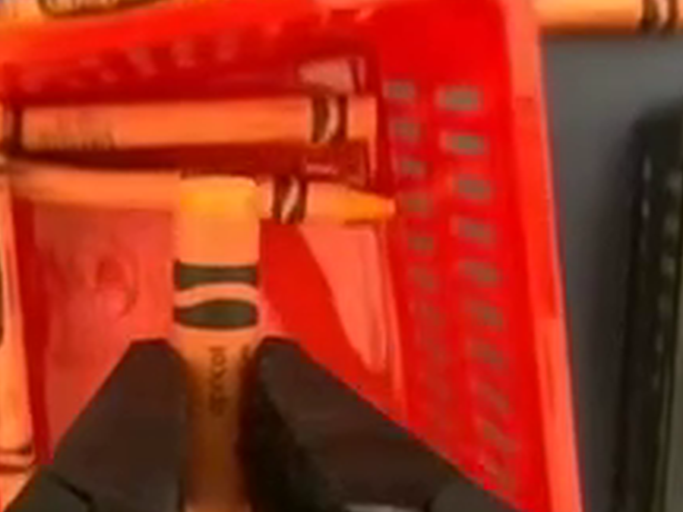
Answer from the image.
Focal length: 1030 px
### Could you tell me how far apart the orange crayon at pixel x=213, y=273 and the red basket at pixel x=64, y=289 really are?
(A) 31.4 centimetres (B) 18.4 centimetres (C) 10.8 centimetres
C

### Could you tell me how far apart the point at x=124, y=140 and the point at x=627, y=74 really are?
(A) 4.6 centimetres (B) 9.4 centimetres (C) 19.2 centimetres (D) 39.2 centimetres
B

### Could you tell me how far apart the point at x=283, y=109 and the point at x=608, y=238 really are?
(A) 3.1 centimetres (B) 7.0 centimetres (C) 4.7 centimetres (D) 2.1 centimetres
B

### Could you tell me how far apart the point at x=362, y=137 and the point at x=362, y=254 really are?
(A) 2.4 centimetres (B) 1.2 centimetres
A

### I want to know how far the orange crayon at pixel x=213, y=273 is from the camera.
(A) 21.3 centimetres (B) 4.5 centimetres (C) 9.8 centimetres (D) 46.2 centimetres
C

